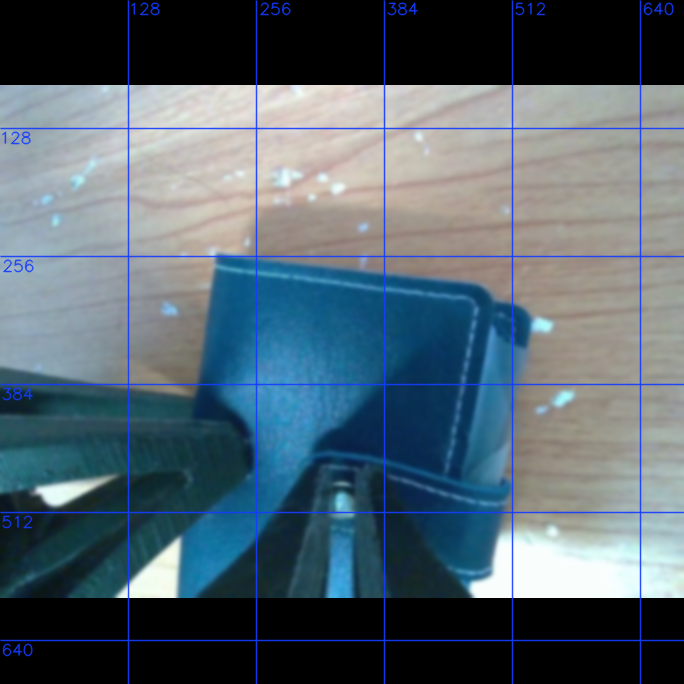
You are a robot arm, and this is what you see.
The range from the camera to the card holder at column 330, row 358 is 9.8 centimetres.
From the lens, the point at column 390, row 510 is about 6.8 centimetres away.
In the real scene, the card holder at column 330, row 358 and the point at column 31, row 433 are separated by 6.3 centimetres, point to point.
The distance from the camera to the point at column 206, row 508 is 10.5 centimetres.
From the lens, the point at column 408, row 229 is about 10.7 centimetres away.
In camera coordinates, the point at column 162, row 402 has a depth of 11.7 centimetres.
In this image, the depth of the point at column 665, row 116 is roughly 8.7 centimetres.
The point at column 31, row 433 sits 8.1 centimetres from the camera.
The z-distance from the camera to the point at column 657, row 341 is 9.0 centimetres.
